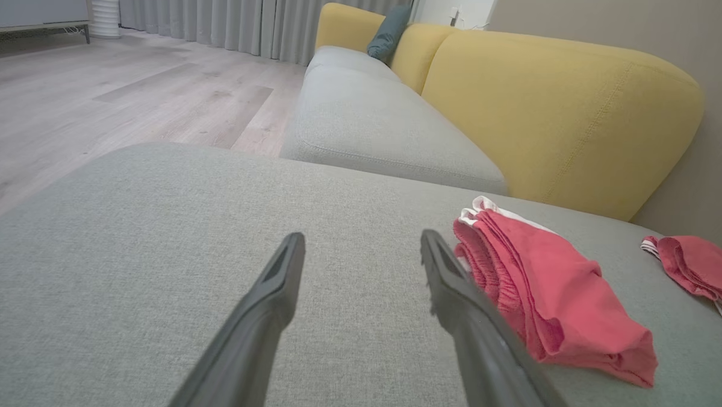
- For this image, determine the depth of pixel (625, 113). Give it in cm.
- about 58 cm
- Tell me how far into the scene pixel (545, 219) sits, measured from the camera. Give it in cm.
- about 46 cm
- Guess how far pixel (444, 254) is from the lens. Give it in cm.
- about 9 cm
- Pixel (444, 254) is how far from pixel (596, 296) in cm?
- about 26 cm
